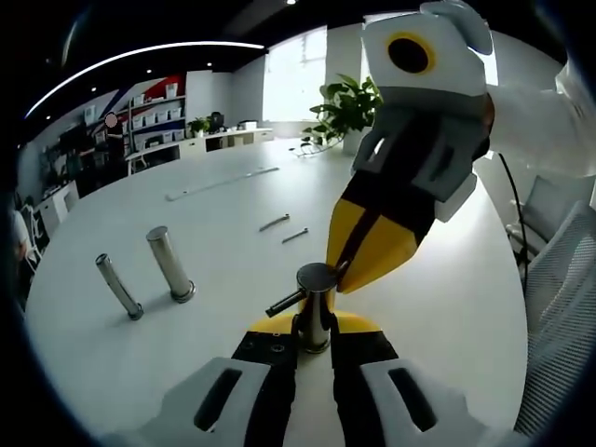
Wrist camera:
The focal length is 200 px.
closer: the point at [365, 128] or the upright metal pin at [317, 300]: The upright metal pin at [317, 300].
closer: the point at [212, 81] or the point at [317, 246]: The point at [317, 246].
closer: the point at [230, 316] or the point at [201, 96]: The point at [230, 316].
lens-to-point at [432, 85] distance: 71 mm.
